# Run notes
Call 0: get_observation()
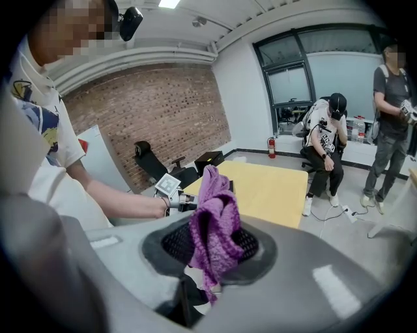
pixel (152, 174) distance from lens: 108 centimetres
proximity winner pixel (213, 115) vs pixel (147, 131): Pixel (147, 131)
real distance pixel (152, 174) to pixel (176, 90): 164 centimetres
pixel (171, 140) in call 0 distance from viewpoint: 176 centimetres
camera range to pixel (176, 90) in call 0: 159 centimetres
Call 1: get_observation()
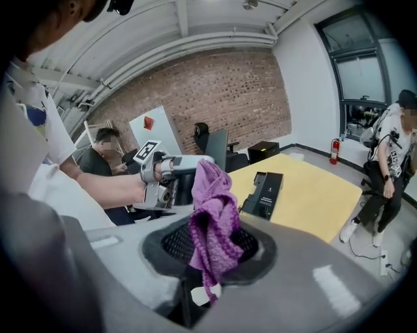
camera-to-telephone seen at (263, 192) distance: 34 centimetres
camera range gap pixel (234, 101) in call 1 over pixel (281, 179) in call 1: 133 centimetres
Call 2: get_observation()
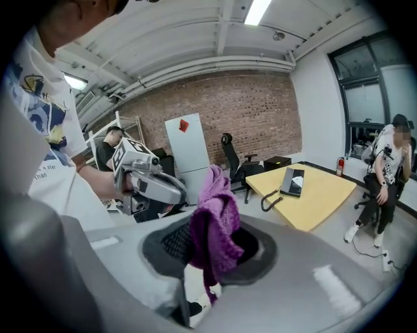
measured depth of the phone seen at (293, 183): 46 centimetres
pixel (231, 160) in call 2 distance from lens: 147 centimetres
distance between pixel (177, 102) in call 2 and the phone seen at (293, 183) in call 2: 221 centimetres
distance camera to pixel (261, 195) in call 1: 33 centimetres
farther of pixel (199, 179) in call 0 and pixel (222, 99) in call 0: Pixel (222, 99) in call 0
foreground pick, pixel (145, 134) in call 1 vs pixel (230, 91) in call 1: Pixel (145, 134) in call 1
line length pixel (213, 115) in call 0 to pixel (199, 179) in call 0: 201 centimetres
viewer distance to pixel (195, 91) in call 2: 171 centimetres
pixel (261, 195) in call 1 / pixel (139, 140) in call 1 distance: 144 centimetres
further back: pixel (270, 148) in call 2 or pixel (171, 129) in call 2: Pixel (270, 148) in call 2
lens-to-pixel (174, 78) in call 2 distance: 146 centimetres
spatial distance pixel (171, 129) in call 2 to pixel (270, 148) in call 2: 208 centimetres
